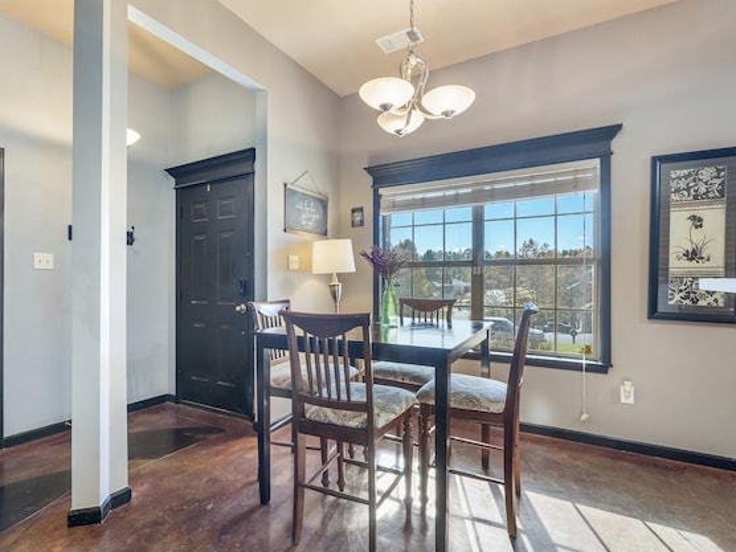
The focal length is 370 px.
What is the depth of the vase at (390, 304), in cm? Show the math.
Edges: (389, 282), (389, 327)
Physical size ≈ 28.0 cm
Apparent size = 327 − 282 = 45 px
Depth = focal length × physical size / apparent size = 370 × 28.0 / 45 = 230.2 cm
